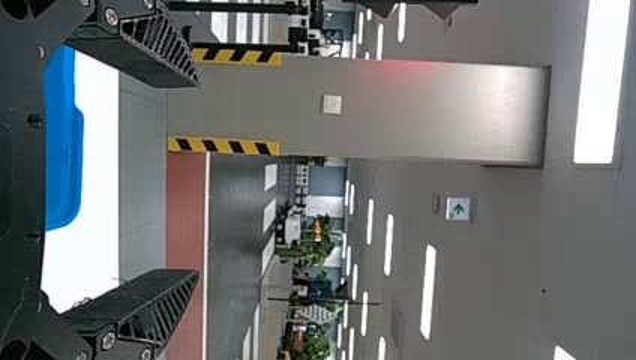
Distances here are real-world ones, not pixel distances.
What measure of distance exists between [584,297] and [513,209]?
0.854 m

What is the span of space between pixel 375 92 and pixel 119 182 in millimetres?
1699

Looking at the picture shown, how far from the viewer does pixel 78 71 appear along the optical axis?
0.428m

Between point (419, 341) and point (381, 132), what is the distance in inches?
147.63

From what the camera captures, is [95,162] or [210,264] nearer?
[95,162]

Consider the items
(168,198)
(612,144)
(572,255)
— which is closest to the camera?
(612,144)

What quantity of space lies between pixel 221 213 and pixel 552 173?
130.12 inches

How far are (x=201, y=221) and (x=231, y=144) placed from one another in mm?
1316

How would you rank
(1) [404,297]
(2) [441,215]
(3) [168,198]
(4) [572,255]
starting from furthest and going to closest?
1. (1) [404,297]
2. (2) [441,215]
3. (3) [168,198]
4. (4) [572,255]

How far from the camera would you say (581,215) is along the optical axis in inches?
76.63

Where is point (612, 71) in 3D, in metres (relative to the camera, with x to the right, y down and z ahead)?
(1.623, -0.594, 1.776)

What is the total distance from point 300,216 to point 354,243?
5.960 ft

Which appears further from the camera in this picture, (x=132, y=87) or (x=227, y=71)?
(x=227, y=71)

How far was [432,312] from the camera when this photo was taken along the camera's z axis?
4.235 meters

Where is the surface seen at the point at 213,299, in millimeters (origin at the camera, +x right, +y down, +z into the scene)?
(-1211, 1397, 3741)

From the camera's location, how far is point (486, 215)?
3040 millimetres

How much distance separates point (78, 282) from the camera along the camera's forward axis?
45.0 centimetres

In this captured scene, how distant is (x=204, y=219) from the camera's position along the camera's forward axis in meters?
3.313

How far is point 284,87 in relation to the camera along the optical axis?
2277 mm

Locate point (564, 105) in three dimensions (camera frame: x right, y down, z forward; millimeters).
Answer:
(1621, -481, 2115)

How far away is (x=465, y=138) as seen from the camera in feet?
7.503

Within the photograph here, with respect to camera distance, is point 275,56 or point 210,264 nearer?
point 275,56

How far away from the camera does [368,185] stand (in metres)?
9.191
